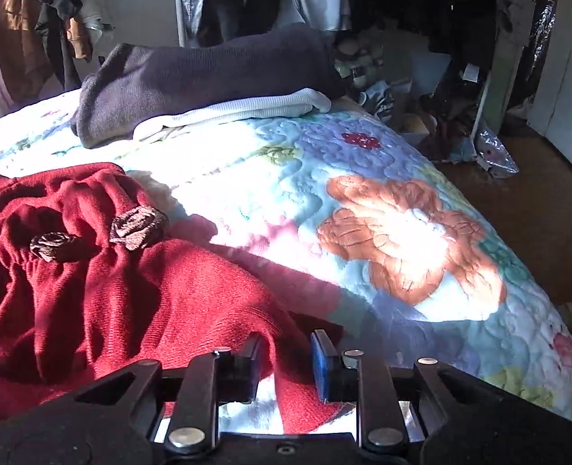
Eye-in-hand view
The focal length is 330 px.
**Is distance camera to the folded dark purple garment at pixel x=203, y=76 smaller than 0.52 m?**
Yes.

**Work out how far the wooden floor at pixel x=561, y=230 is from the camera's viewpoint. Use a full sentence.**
Seen from the camera, the wooden floor at pixel x=561, y=230 lies at a depth of 1.316 m.

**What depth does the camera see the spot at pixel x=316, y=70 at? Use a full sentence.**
The spot at pixel x=316, y=70 appears at a camera distance of 0.457 m.

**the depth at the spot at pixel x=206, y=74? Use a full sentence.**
The spot at pixel x=206, y=74 lies at roughly 0.415 m from the camera.

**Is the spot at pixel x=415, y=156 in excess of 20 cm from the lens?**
Yes.

